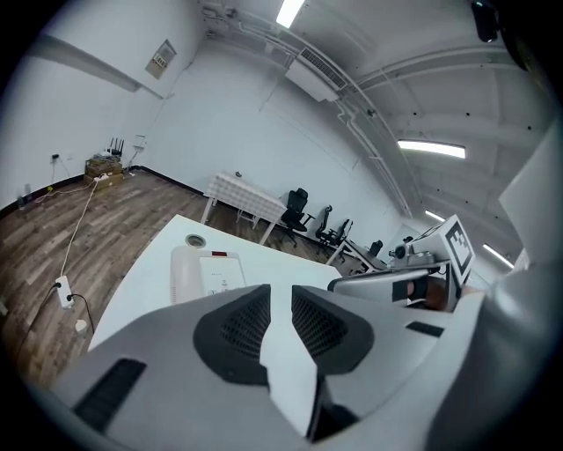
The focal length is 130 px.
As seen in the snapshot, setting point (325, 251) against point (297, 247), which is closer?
point (297, 247)

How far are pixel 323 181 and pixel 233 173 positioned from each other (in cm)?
197.8

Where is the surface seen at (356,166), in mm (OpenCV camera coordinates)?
(1951, -1443, 3027)

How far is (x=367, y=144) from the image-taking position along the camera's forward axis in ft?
7.813

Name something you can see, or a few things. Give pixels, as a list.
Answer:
- wall sign [161, 59]

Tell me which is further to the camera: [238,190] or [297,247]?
[297,247]

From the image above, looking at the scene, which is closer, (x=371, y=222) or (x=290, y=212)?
(x=290, y=212)

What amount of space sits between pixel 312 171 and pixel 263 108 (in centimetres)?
161.6

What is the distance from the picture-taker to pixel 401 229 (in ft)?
15.358

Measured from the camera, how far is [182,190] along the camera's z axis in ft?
6.785

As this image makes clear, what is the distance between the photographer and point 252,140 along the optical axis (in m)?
2.213

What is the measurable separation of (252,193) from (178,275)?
144.7 cm

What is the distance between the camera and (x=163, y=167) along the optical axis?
1879 millimetres

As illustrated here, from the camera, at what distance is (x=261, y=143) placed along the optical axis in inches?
89.81

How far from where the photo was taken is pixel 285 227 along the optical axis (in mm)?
3094

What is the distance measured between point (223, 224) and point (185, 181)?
1247 mm

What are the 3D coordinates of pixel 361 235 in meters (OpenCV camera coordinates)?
(2.733, 0.446, 4.145)

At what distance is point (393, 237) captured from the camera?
487.8 cm
